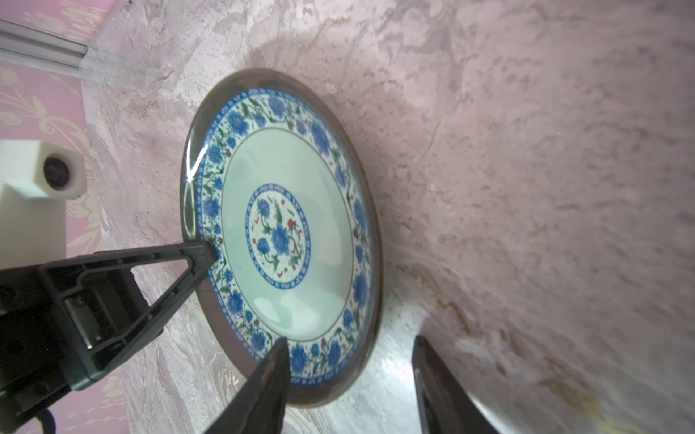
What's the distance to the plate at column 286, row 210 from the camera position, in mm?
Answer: About 124 millimeters.
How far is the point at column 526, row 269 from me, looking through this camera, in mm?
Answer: About 74 millimeters.
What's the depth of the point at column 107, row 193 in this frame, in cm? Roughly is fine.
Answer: About 33 centimeters.
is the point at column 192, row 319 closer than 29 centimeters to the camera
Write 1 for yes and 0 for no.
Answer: 1
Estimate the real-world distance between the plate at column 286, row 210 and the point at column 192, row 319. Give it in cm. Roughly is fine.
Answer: About 17 centimeters.
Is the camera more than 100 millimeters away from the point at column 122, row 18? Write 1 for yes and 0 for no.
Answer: 1
